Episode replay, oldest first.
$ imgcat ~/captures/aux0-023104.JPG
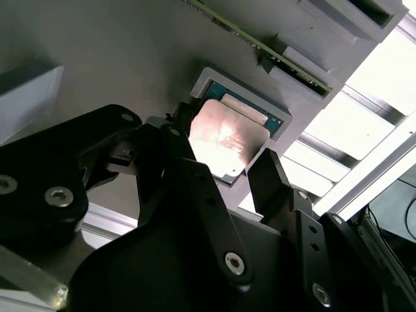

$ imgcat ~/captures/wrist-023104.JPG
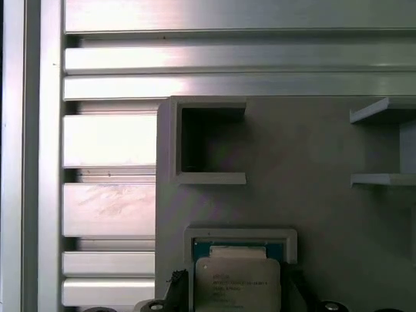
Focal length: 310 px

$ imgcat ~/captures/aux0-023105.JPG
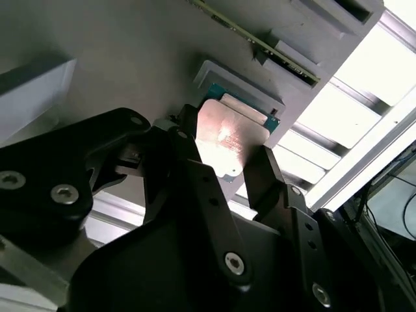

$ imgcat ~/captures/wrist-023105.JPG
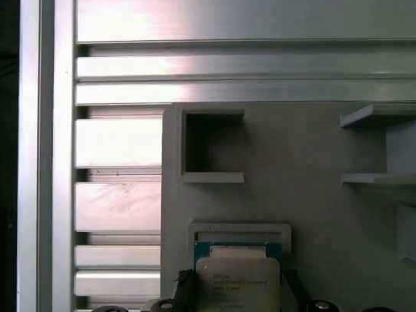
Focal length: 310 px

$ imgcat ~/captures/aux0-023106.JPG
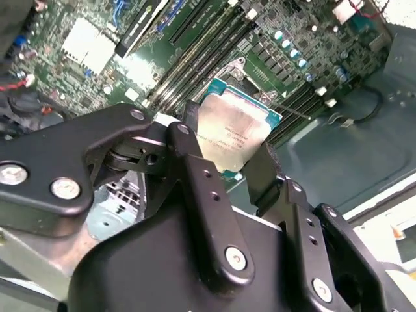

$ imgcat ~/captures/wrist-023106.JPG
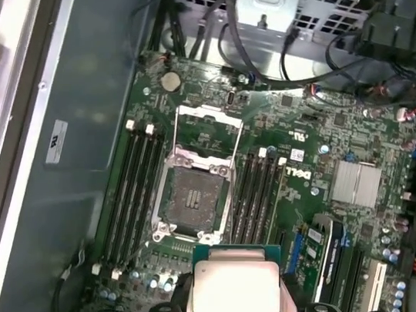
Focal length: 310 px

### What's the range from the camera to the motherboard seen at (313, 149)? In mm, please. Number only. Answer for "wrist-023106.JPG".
315

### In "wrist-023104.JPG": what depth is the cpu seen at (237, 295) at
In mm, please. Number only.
148

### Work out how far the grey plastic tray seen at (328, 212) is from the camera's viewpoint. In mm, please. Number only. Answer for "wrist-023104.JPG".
165

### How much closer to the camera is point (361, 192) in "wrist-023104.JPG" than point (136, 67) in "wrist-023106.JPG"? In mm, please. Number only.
163

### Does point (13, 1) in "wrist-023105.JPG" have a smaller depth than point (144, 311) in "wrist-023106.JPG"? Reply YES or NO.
NO

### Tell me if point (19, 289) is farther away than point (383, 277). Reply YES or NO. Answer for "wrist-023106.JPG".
NO

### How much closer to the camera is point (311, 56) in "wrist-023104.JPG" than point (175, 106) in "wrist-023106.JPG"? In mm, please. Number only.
147

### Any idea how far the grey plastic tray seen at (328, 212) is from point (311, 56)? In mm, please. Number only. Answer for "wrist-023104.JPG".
90

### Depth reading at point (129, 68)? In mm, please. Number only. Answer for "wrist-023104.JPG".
183

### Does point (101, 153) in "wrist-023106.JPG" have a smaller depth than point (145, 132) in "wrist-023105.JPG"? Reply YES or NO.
NO

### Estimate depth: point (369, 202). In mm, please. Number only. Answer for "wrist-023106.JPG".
299

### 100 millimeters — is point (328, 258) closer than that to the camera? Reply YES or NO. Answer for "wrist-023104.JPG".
NO

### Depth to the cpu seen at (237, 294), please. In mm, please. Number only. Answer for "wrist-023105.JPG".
148

